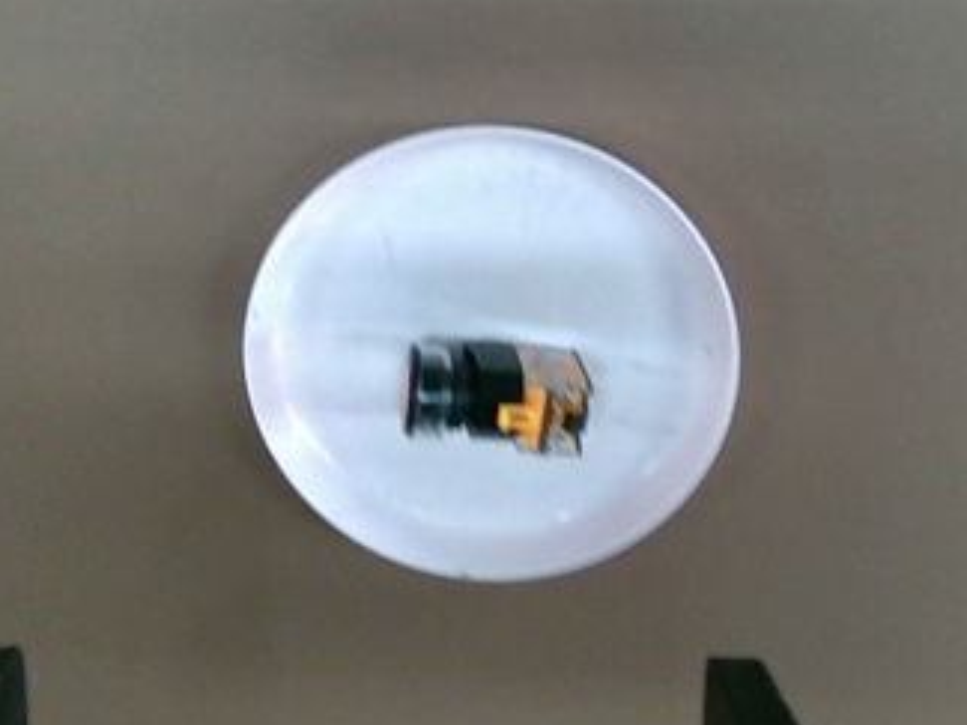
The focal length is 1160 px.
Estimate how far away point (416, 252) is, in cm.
43.9
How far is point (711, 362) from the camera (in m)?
0.439
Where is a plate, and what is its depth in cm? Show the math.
Pixel: (467, 231)
Edges: (246, 353), (738, 353)
Apparent size = 738 - 246 = 492 px
True size ≈ 18.5 cm
Depth = focal length * true size / apparent size = 1160 * 18.5 / 492 = 43.6 cm
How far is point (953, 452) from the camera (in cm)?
45.4
